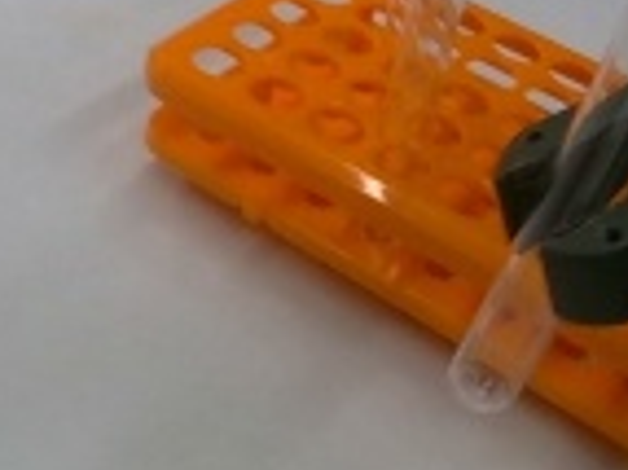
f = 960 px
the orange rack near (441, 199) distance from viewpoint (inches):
11
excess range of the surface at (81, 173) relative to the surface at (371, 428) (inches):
2
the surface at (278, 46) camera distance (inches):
13
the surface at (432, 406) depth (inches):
11
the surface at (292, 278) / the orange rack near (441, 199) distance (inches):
2
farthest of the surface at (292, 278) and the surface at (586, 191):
surface at (292, 278)
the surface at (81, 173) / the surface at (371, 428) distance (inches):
5
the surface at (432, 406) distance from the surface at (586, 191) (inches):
5
